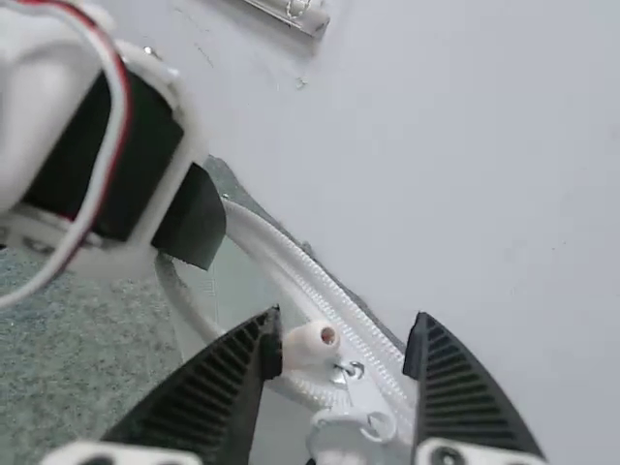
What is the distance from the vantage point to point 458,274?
45.4 centimetres

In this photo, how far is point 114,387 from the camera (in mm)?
283

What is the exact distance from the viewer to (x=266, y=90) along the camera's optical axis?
22.78 inches

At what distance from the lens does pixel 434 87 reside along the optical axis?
45.3 cm

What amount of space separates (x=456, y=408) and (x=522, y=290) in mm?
371

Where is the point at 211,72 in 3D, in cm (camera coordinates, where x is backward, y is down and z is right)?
(-63.9, -23.5, -15.6)

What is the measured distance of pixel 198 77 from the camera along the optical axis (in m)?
0.659

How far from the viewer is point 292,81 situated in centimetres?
54.9

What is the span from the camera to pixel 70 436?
24.8 centimetres

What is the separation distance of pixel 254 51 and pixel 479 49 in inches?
11.76

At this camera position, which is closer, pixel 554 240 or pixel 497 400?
pixel 497 400

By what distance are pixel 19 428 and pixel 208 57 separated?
1.766 ft

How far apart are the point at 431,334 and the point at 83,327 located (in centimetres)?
28.4

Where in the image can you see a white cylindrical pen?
[310, 343]

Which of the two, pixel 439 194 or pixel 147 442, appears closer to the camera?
pixel 147 442

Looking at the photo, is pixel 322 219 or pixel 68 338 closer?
pixel 68 338

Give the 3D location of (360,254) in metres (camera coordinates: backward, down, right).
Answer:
(-0.521, 0.025, 0.050)

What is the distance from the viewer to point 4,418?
9.49 inches
